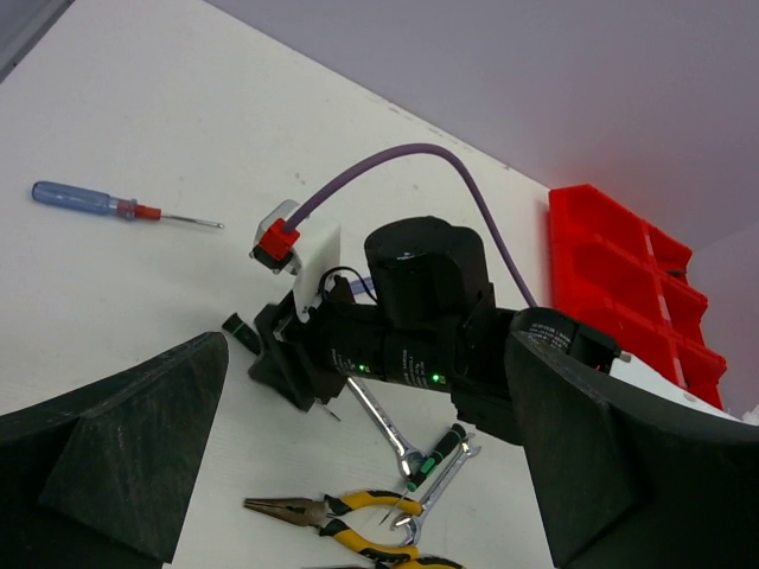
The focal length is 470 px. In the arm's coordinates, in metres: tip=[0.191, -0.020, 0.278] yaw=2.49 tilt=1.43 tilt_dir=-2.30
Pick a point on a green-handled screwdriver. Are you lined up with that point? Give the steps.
Green-handled screwdriver: pixel (452, 439)
Where the gripper would land if it went straight down: (206, 472)
Offset right in the picture ≈ 0.243 m
Offset up in the picture ≈ 0.051 m
Picture right, in the arm's axes = (cos(yaw), sin(yaw)) = (cos(2.49), sin(2.49)) = (-0.795, 0.606)
Picture up, in the arm's axes = (-sin(yaw), cos(yaw)) = (-0.606, -0.795)
Move = offset right × picture right + offset up × picture up = 0.243 × (-0.795, 0.606) + 0.051 × (-0.606, -0.795) = (-0.224, 0.107) m
Goal = tip + move = (0.191, -0.020) + (-0.224, 0.107) = (-0.033, 0.087) m
Length of the move = √((-0.224)² + 0.107²) = 0.248 m
Lined up (within 0.02 m)? 0.248 ≥ 0.02, so no
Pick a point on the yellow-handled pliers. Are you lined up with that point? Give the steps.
Yellow-handled pliers: pixel (304, 512)
Where the gripper would land if it went straight down: (206, 472)
Offset right in the picture ≈ 0.084 m
Offset up in the picture ≈ -0.026 m
Picture right, in the arm's axes = (cos(yaw), sin(yaw)) = (cos(2.49), sin(2.49)) = (-0.795, 0.606)
Picture up, in the arm's axes = (-sin(yaw), cos(yaw)) = (-0.606, -0.795)
Move = offset right × picture right + offset up × picture up = 0.084 × (-0.795, 0.606) + (-0.026) × (-0.606, -0.795) = (-0.051, 0.072) m
Goal = tip + move = (0.191, -0.020) + (-0.051, 0.072) = (0.140, 0.052) m
Length of the move = √((-0.051)² + 0.072²) = 0.088 m
Lined up (within 0.02 m)? 0.088 ≥ 0.02, so no
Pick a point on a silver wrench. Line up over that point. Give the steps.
Silver wrench: pixel (412, 456)
Where the gripper would land if it went straight down: (206, 472)
Offset right in the picture ≈ 0.197 m
Offset up in the picture ≈ 0.030 m
Picture right, in the arm's axes = (cos(yaw), sin(yaw)) = (cos(2.49), sin(2.49)) = (-0.795, 0.606)
Picture up, in the arm's axes = (-sin(yaw), cos(yaw)) = (-0.606, -0.795)
Move = offset right × picture right + offset up × picture up = 0.197 × (-0.795, 0.606) + 0.030 × (-0.606, -0.795) = (-0.175, 0.096) m
Goal = tip + move = (0.191, -0.020) + (-0.175, 0.096) = (0.016, 0.076) m
Length of the move = √((-0.175)² + 0.096²) = 0.200 m
Already lined up (within 0.02 m)? 0.200 ≥ 0.02, so no
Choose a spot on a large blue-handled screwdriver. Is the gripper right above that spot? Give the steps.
Large blue-handled screwdriver: pixel (45, 192)
Where the gripper would land if it went straight down: (206, 472)
Offset right in the picture ≈ -0.179 m
Offset up in the picture ≈ 0.217 m
Picture right, in the arm's axes = (cos(yaw), sin(yaw)) = (cos(2.49), sin(2.49)) = (-0.795, 0.606)
Picture up, in the arm's axes = (-sin(yaw), cos(yaw)) = (-0.606, -0.795)
Move = offset right × picture right + offset up × picture up = -0.179 × (-0.795, 0.606) + 0.217 × (-0.606, -0.795) = (0.011, -0.281) m
Goal = tip + move = (0.191, -0.020) + (0.011, -0.281) = (0.202, -0.301) m
Length of the move = √(0.011² + (-0.281)²) = 0.281 m
Lined up (within 0.02 m)? 0.281 ≥ 0.02, so no
